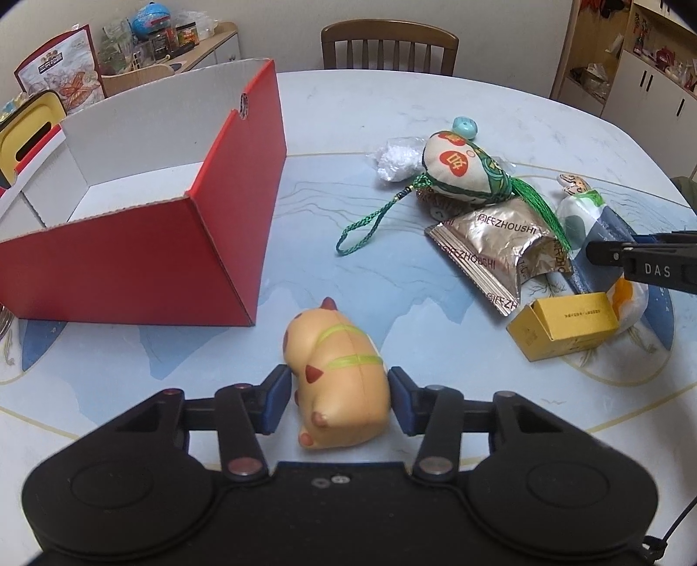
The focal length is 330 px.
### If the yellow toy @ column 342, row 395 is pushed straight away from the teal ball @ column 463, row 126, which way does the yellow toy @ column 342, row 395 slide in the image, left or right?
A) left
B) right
A)

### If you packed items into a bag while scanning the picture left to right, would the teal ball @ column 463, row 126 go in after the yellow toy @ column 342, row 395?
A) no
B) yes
B)

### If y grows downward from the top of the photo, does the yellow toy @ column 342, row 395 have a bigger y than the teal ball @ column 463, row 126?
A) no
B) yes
B)

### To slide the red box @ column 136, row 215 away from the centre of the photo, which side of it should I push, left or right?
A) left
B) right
B)

